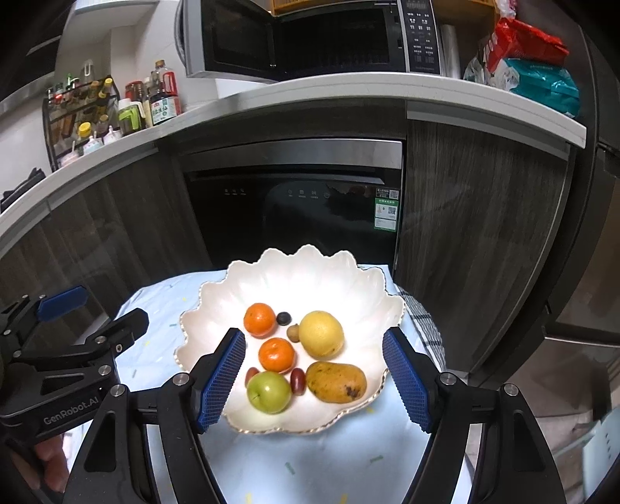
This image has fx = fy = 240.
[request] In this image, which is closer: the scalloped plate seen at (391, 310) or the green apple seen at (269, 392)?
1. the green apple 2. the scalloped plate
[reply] 1
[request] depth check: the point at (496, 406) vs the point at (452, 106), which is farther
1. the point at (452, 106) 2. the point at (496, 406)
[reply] 1
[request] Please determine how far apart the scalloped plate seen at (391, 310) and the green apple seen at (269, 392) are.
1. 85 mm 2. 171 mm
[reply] 2
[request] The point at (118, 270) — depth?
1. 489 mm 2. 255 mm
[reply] 1
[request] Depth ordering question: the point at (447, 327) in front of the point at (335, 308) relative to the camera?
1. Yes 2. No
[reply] 2
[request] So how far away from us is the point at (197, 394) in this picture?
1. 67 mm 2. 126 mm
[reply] 1
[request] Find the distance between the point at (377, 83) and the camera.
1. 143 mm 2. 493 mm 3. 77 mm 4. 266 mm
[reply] 4
